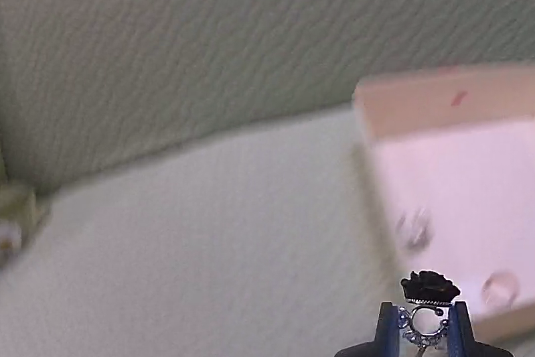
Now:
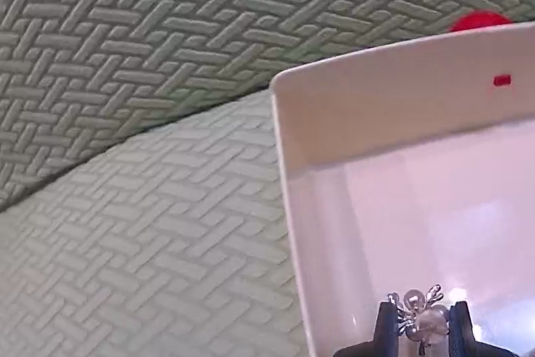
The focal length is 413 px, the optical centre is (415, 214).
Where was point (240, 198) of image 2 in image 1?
[322, 156]
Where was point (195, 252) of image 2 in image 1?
[297, 178]
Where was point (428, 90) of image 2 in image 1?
[421, 105]
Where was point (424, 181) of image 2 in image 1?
[417, 150]
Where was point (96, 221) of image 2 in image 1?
[224, 167]
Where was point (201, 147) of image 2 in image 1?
[297, 135]
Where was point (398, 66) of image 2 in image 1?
[409, 92]
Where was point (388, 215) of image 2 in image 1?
[400, 162]
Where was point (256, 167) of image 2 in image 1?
[331, 144]
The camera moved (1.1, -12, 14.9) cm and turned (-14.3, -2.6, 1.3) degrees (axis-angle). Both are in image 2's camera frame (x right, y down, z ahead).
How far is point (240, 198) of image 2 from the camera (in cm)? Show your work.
Same point in image 1: (322, 156)
Lens distortion: too large to triangulate
Depth ≈ 16.3 cm
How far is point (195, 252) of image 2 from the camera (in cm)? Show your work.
Same point in image 1: (297, 178)
Lens distortion: too large to triangulate
Depth ≈ 15.4 cm
